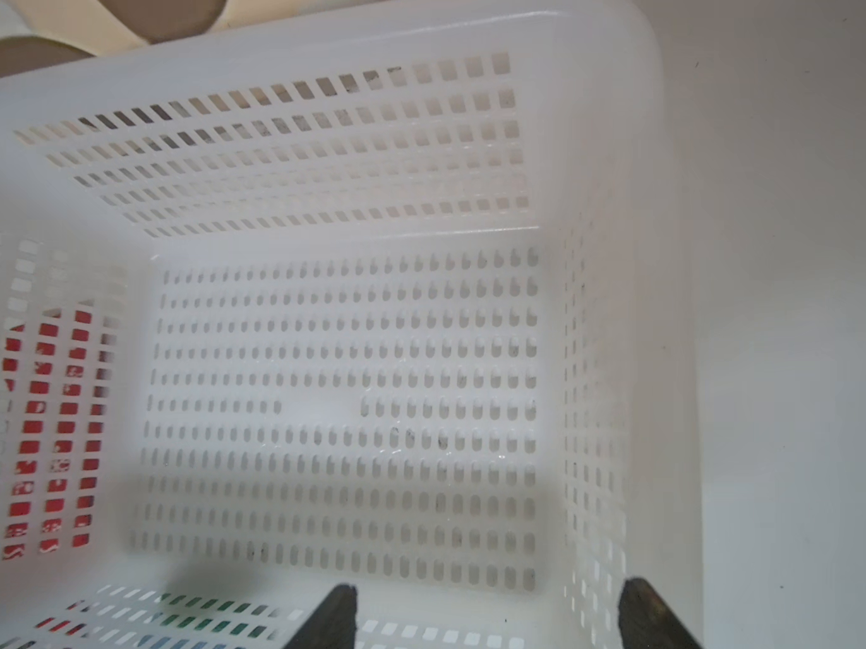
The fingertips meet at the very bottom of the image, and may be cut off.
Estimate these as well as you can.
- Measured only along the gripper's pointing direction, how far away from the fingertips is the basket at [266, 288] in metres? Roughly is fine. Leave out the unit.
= 0.19
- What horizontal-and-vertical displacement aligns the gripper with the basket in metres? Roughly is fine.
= 0.13 left, 0.02 up
